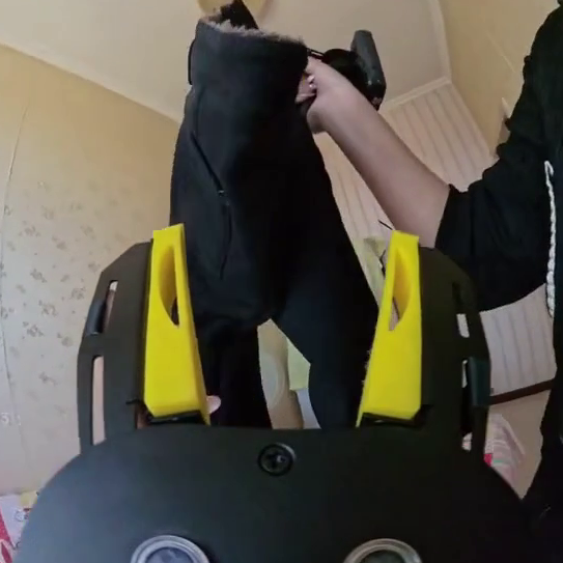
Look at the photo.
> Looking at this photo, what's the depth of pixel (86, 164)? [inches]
61 in
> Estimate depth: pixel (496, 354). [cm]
250 cm
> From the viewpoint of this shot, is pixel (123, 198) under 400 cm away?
Yes
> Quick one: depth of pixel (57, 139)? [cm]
137 cm
